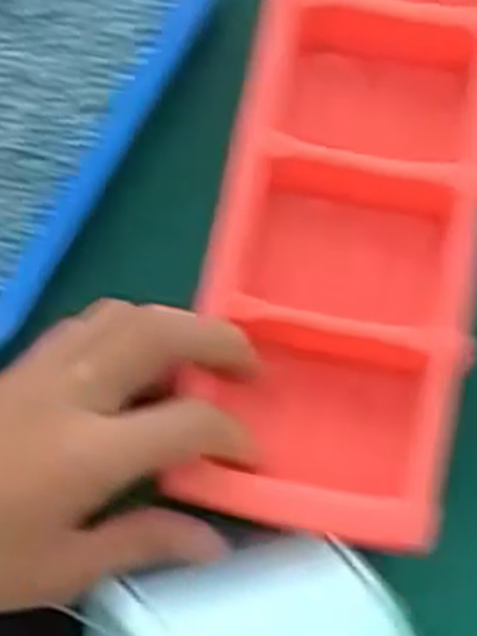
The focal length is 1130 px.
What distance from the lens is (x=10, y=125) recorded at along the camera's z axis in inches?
17.53

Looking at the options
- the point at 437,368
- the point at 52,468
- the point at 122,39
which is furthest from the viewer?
the point at 122,39

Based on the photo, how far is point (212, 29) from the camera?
456 mm

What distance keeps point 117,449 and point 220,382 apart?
0.046 meters

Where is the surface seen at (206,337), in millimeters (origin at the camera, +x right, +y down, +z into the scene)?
(-11, 7, 389)

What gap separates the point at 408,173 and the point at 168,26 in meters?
0.116

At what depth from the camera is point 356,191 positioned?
44.0cm

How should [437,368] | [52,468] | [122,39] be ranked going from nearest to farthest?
1. [52,468]
2. [437,368]
3. [122,39]

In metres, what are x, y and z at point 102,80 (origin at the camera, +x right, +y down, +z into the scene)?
(-0.055, -0.095, 0.452)

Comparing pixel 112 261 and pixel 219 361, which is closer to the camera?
pixel 219 361

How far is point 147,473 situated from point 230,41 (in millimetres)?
179

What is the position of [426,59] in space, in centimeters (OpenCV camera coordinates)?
(7.4, -10.3, 46.5)

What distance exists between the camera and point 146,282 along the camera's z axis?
0.424m

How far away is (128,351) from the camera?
0.386 metres

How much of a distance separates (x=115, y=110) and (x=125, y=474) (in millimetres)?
153

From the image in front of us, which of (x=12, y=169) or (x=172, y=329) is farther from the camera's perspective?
(x=12, y=169)

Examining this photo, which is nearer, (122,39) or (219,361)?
(219,361)

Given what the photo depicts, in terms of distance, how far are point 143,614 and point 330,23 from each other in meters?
0.288

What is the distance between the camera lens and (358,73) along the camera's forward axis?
0.472 m

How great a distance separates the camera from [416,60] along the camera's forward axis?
1.530ft

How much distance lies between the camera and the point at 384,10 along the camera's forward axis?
0.452m

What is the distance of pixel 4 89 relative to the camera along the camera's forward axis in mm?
448

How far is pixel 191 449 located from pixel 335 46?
182 mm
